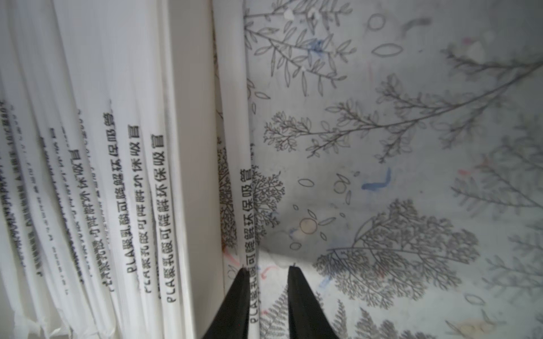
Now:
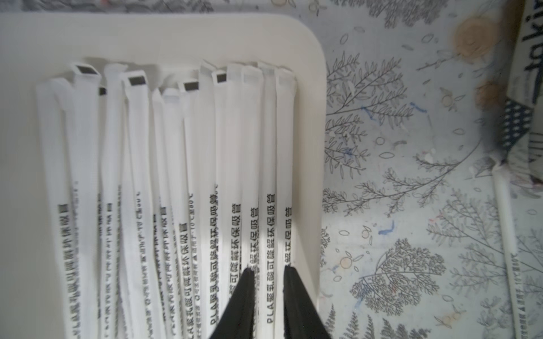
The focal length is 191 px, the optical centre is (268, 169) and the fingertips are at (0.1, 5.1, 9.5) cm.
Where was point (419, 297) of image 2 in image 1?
[423, 289]
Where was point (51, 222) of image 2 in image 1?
out of view
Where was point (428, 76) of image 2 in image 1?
out of view
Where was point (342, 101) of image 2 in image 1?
out of view
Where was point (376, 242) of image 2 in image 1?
[358, 201]
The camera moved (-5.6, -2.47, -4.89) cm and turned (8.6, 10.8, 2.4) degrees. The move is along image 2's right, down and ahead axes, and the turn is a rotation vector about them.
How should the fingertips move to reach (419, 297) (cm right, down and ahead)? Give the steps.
Match in image 1: (423, 289)
Lens distortion: small
With the camera's turn undone = (423, 289) rotated by (-8.6, -10.8, -2.4) degrees = (388, 308)
Parallax in x = 388 − 419 = -31 px
Pixels from centre = 388 − 268 = 120 px
Depth = (focal length × move right − pixels from centre × move ahead) / parallax = (191 × (-5.6) − 120 × (-4.89)) / (-31) = (-1069.6 − (-586.8)) / (-31) = -482.8 / (-31) = 15.6 cm
Right of the camera ≈ 12.4 cm
Down from the camera ≈ 9.8 cm
From the fingertips = (right, down, depth) − fingertips = (12.4, 9.8, 15.6) − (0.1, 5.1, 9.5) = (12.3, 4.7, 6.1) cm
Between the fingers? no
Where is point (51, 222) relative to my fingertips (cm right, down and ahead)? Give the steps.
Match in image 1: out of view, so can't triangulate
Estimated depth ≈ 12.5 cm
Right of the camera ≈ -14.3 cm
Down from the camera ≈ 3.2 cm
From the fingertips = (right, down, depth) − fingertips = (-14.3, 3.2, 12.5) − (0.1, 5.1, 9.5) = (-14.4, -1.9, 3.0) cm
Between the fingers? no
